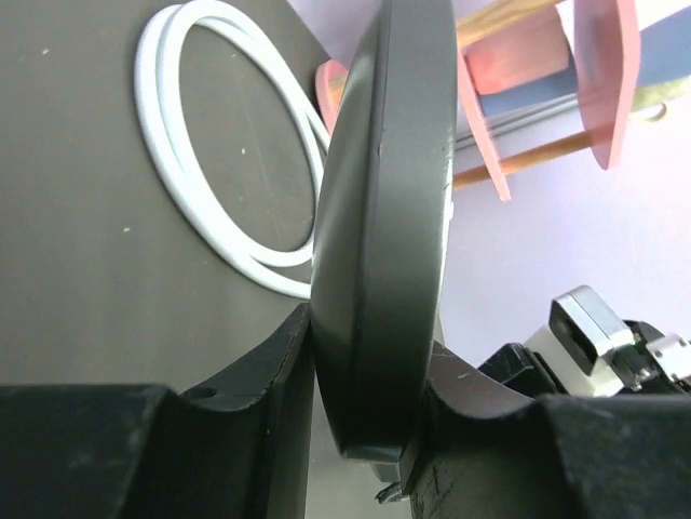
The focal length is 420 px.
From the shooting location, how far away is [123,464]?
1.23 inches

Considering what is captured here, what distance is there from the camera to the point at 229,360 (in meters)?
0.30

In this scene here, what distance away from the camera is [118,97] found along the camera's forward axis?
0.27m

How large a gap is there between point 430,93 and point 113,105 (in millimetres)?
261

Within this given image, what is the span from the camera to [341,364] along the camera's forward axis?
8.4 centimetres

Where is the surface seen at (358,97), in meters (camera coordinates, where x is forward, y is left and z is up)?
(0.086, -0.002, 0.033)

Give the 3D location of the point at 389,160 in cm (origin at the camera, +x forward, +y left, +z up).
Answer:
(7.3, -0.7, 1.7)

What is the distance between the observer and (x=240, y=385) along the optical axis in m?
0.08

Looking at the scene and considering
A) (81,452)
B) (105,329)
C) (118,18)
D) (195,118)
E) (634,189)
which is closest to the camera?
(81,452)

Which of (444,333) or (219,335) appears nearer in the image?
(219,335)

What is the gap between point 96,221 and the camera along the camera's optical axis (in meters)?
0.23

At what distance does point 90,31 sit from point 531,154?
0.71 metres

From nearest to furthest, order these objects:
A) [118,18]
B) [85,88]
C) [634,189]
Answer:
[85,88] < [118,18] < [634,189]

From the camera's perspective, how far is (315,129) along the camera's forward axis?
519mm

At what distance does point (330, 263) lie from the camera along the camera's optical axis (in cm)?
9.6

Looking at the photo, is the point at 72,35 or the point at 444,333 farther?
the point at 444,333

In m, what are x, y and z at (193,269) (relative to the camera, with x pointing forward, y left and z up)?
(0.291, 0.109, -0.006)

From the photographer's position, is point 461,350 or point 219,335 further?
point 461,350

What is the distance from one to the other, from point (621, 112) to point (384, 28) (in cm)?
56.9

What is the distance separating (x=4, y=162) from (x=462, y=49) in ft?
1.58

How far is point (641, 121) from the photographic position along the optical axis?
0.64 meters

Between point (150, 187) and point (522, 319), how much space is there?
2.437 feet

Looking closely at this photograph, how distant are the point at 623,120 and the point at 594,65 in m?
0.08
